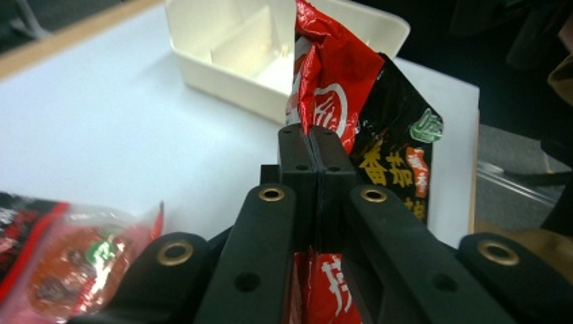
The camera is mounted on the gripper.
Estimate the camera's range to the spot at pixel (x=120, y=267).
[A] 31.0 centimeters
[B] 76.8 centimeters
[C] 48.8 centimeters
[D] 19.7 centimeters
D
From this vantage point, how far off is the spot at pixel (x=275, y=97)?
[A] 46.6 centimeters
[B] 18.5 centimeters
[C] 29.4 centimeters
C
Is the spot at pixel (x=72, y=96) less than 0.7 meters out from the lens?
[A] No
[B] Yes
B
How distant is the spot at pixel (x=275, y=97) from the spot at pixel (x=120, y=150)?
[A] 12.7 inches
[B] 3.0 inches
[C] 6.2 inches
C
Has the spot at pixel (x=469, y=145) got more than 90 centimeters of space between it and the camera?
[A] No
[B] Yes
A
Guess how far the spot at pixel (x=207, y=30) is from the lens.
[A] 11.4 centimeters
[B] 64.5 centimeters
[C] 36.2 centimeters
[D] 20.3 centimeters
C
